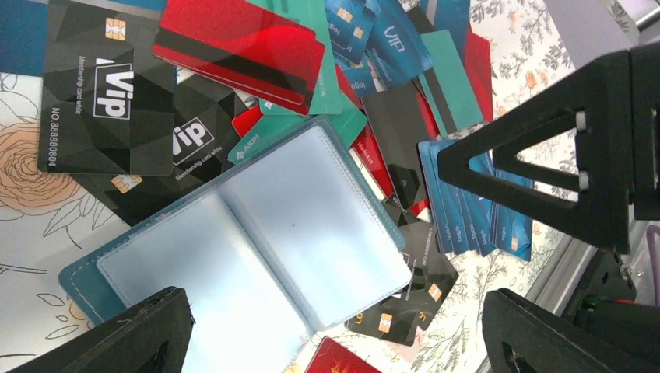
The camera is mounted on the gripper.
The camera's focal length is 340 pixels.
A sideways reach starts at the black VIP card @ <108, 83> and ends at the red credit card @ <227, 39>. Which image direction is that, right or left? Answer: Right.
Which side of the red credit card @ <227, 39> is its near side to the gripper, right or left, as the camera sees it? Answer: Right.
If a person described the wallet as being to the left of the black VIP card @ <108, 83> here, did they get it right? Answer: No.
